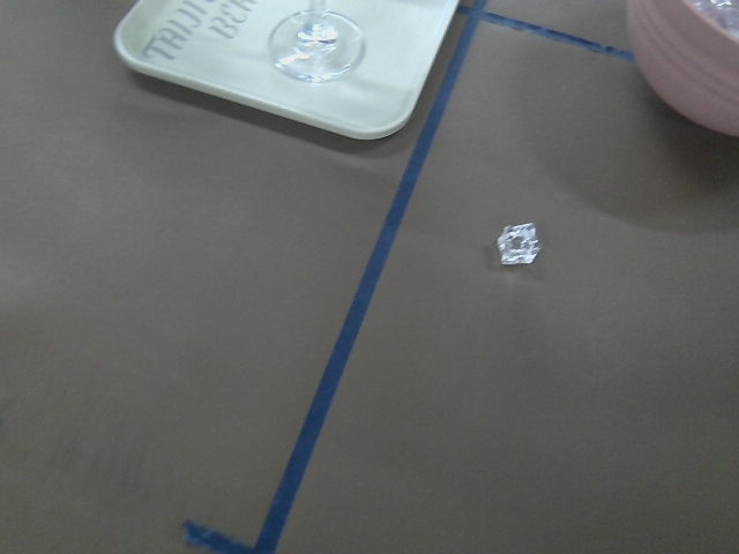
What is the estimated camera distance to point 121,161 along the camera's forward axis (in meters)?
0.35

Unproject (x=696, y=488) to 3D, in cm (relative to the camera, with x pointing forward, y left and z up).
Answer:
(27.5, -16.8, -10.7)

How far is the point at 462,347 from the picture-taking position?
30.3 cm

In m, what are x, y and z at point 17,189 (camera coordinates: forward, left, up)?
(0.334, 0.220, 0.056)

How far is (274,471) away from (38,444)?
11.9 centimetres

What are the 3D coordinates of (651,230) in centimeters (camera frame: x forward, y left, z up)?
(34.2, -17.9, 3.2)

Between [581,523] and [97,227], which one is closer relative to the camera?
[581,523]

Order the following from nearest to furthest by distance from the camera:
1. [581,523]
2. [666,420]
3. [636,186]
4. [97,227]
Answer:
1. [581,523]
2. [666,420]
3. [97,227]
4. [636,186]

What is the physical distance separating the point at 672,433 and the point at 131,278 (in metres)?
0.31

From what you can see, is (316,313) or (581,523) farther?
(316,313)

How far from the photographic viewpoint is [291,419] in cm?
28.2

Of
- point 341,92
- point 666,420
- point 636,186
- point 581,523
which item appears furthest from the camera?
point 341,92

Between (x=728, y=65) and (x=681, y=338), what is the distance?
15.5 cm

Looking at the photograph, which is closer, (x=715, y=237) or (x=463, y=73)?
(x=715, y=237)

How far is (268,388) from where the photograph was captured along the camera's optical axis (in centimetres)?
28.9

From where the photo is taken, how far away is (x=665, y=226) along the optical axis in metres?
0.34

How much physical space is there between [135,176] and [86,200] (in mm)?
33

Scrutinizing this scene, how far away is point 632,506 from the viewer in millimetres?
270

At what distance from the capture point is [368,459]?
27.5cm

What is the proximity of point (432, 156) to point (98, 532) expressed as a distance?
0.28 meters

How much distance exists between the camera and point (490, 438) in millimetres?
282

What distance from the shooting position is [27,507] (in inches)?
10.10

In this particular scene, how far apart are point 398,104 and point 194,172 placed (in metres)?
0.15
